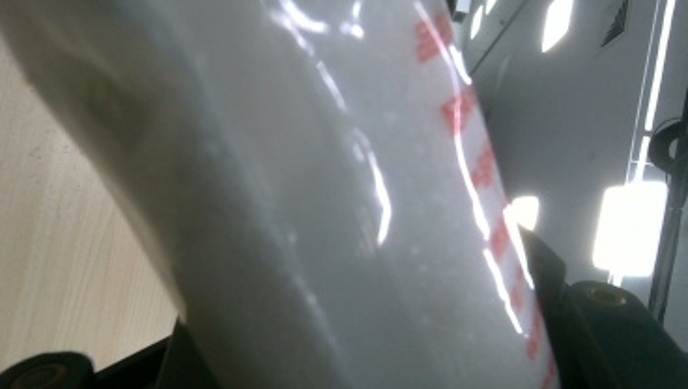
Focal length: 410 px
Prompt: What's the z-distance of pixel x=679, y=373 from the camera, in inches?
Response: 2.3

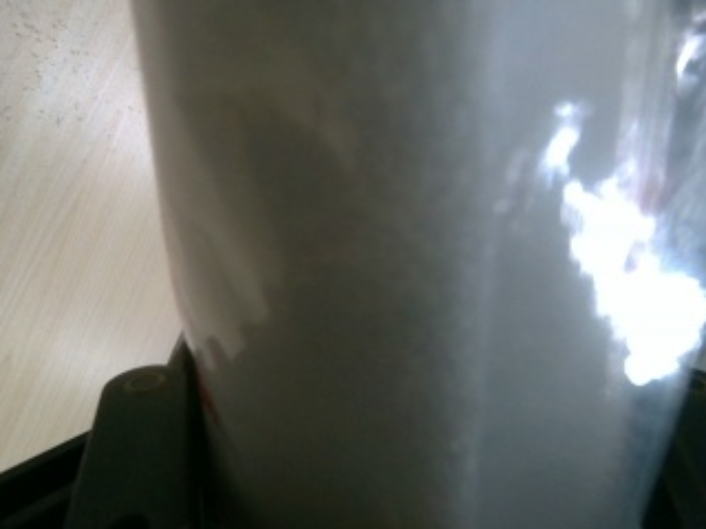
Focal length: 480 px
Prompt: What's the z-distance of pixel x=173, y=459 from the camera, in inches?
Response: 2.4

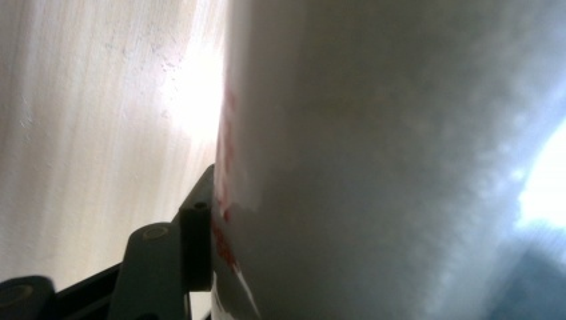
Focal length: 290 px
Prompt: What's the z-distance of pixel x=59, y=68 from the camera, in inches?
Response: 5.1

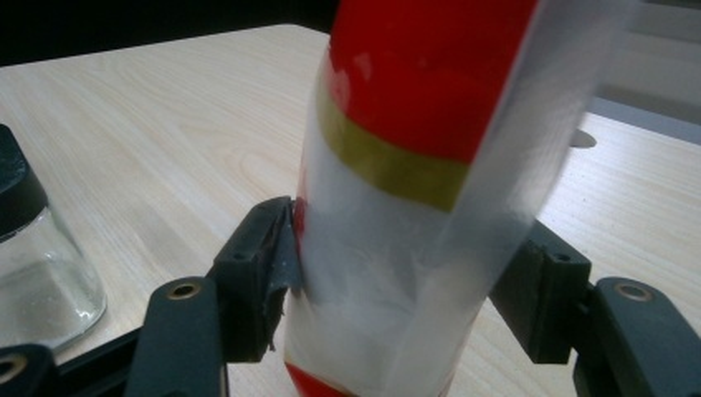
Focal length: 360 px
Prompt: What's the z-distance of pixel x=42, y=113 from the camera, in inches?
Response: 13.9

